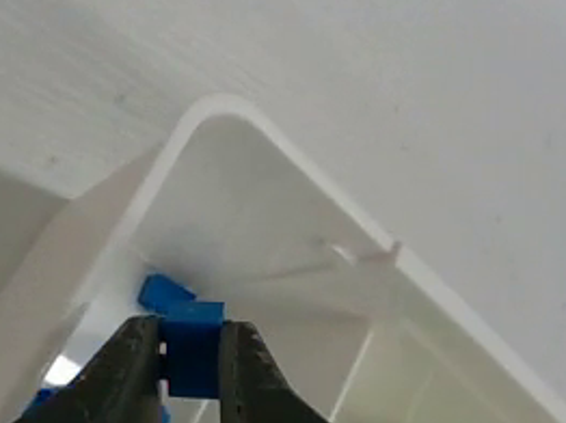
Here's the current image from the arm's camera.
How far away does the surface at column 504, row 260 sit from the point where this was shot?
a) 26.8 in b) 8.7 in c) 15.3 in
c
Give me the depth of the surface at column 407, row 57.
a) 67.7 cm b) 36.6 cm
b
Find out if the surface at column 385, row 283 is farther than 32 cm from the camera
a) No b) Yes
a
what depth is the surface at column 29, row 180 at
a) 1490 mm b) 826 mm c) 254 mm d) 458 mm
c
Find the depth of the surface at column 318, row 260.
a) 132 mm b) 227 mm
b
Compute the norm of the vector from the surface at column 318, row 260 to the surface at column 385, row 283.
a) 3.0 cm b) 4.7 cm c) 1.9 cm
c
